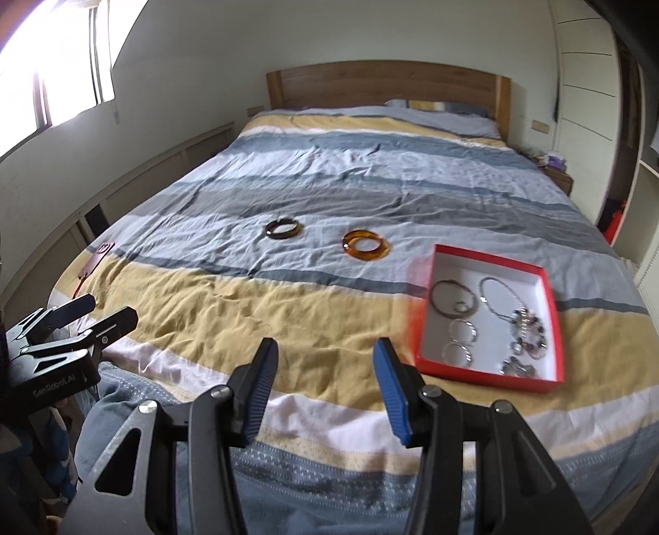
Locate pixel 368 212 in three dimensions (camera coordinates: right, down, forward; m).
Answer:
(0.090, -0.140, 0.529)

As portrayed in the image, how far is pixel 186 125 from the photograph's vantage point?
1419 millimetres

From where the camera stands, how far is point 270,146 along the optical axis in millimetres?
1105

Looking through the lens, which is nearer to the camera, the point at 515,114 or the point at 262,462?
the point at 262,462

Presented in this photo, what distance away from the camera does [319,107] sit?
160.2 centimetres

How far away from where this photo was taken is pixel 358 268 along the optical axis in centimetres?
40.0

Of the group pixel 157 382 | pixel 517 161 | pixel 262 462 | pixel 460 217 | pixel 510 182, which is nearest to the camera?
pixel 262 462

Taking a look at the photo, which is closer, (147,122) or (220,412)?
(220,412)

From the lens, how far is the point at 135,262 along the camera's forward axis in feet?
1.563

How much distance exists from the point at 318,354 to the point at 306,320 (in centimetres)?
5.9

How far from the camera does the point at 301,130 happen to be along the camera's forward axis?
1271 millimetres

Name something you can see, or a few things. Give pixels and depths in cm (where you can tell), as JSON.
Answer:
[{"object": "dark brown bangle", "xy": [283, 229]}, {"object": "nightstand", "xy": [556, 172]}, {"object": "amber bangle", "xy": [366, 245]}, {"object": "wooden headboard", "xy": [387, 84], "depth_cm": 135.9}, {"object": "red box", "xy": [486, 376], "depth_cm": 21.9}, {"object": "beaded bracelet", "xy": [529, 325]}]

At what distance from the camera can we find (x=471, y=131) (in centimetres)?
115.3

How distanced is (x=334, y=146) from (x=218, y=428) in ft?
3.678

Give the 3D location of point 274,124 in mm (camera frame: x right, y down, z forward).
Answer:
(-323, -938, 1332)

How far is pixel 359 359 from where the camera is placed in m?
0.281

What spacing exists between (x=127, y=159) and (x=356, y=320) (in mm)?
1623

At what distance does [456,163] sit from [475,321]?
0.720 metres
